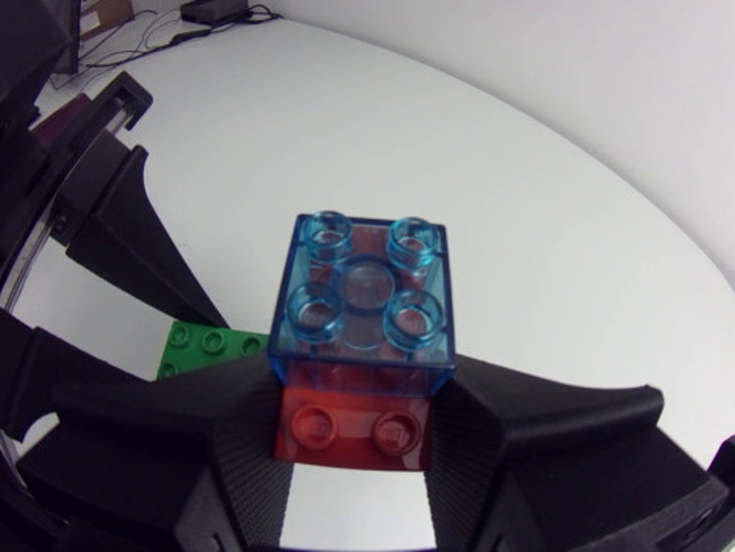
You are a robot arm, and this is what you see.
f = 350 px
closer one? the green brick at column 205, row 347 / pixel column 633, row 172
The green brick at column 205, row 347

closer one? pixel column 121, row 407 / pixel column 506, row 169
Pixel column 121, row 407

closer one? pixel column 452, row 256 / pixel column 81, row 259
Pixel column 81, row 259

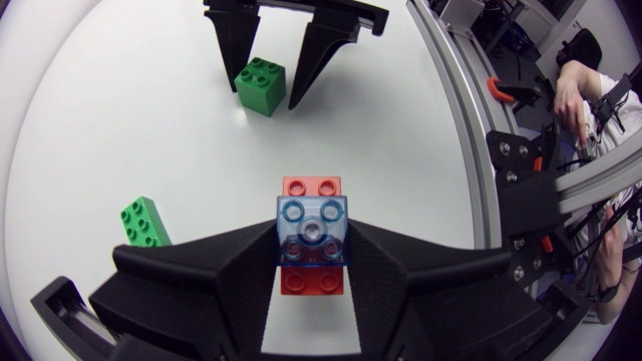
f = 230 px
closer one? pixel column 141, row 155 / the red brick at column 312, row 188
The red brick at column 312, row 188

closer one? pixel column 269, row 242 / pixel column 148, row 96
Pixel column 269, row 242

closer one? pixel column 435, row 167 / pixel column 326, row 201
Pixel column 326, row 201

